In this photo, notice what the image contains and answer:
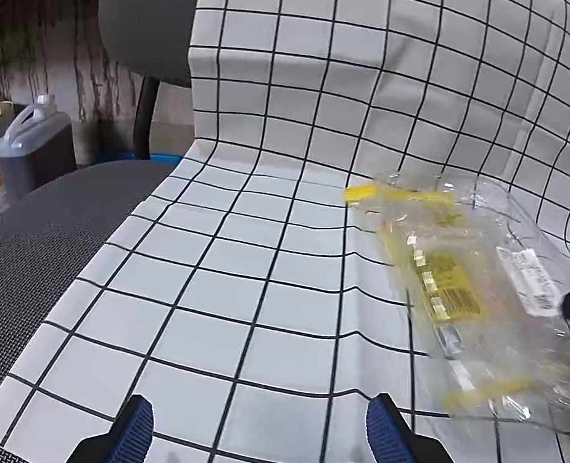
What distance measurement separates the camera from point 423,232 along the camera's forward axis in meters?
0.294

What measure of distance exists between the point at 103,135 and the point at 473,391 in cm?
106.4

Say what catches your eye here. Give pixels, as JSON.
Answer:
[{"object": "clear wrapper", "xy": [477, 305]}]

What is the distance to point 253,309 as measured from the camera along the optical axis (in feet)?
0.704

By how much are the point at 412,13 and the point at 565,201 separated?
27.5 cm

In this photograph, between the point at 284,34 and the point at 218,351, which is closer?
the point at 218,351

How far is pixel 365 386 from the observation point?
0.556ft

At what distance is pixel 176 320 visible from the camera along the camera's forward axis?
0.199m

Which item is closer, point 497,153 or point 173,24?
point 173,24

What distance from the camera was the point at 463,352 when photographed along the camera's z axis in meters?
0.194

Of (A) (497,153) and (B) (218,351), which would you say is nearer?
(B) (218,351)

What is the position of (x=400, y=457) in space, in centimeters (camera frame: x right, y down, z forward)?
(3.1, 5.6, 8.1)

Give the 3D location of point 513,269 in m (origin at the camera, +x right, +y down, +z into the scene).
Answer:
(0.175, 0.020, 0.253)

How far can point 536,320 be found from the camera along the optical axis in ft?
0.707

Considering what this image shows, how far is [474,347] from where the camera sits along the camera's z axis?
0.197 meters

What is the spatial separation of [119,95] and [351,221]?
844 mm

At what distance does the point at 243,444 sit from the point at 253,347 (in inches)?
2.19

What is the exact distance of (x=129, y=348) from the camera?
0.582 ft
